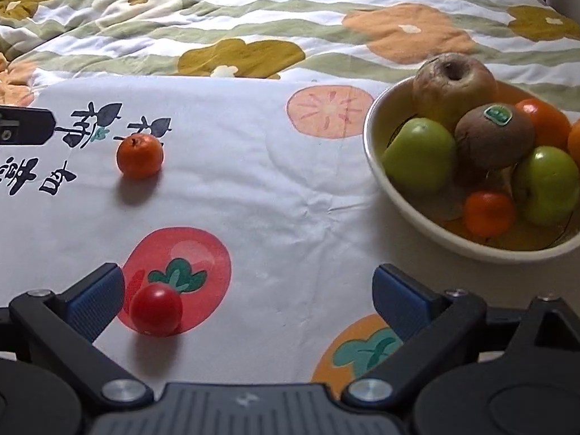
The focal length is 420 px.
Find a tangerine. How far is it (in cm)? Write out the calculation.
Position in the image: (139, 155)
Edge pixels: (140, 132), (140, 181)
Apparent span = 181 - 132 = 49 px
True span ≈ 3.9 cm
Distance = focal length * true span / apparent span = 420 * 3.9 / 49 = 33.4 cm
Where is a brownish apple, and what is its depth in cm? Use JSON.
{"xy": [452, 88], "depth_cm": 28.1}
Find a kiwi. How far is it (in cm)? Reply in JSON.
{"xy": [494, 136], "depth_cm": 23.6}
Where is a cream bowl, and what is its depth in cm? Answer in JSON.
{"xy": [494, 254], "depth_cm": 20.9}
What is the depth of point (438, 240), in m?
0.237
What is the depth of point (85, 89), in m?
0.452
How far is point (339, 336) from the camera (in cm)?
22.6
